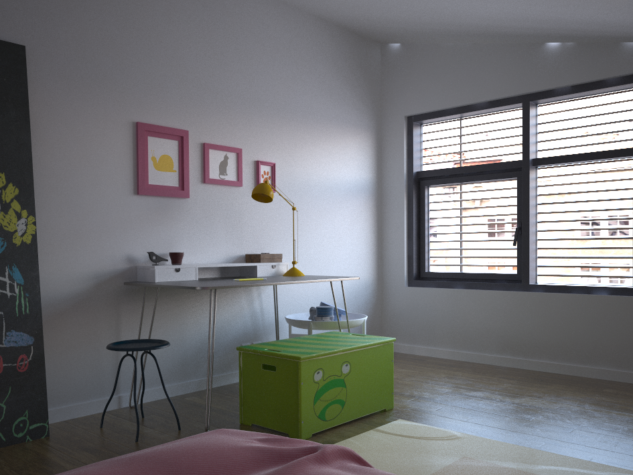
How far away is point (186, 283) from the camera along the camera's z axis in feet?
10.8

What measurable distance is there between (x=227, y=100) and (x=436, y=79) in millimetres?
1948

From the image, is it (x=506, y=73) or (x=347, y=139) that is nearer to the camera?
(x=506, y=73)

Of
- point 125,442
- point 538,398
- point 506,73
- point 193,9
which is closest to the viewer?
point 125,442

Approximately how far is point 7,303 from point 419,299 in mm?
3368

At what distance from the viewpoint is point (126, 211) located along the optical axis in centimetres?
357

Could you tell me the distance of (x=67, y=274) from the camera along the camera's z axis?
3291 mm

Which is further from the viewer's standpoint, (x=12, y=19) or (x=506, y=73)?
(x=506, y=73)

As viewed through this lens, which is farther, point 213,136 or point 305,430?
point 213,136

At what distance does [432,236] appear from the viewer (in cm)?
534

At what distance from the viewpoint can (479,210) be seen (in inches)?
199

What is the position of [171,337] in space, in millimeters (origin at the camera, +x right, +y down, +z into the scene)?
(-931, 643, 3786)

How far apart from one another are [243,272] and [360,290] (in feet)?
4.68

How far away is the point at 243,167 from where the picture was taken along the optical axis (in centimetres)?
427

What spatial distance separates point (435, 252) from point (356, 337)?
207cm

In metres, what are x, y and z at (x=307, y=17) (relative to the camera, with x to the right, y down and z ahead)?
(-0.07, -1.75, 4.81)

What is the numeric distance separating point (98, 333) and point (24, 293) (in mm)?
570

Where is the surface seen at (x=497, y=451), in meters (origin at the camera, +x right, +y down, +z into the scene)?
(0.83, 0.98, 2.67)

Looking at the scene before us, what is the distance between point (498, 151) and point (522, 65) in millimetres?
685

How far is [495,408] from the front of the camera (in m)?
3.44

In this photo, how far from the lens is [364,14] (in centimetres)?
457

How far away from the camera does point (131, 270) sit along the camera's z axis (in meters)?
3.59

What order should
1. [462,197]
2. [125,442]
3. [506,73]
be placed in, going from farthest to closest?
1. [462,197]
2. [506,73]
3. [125,442]
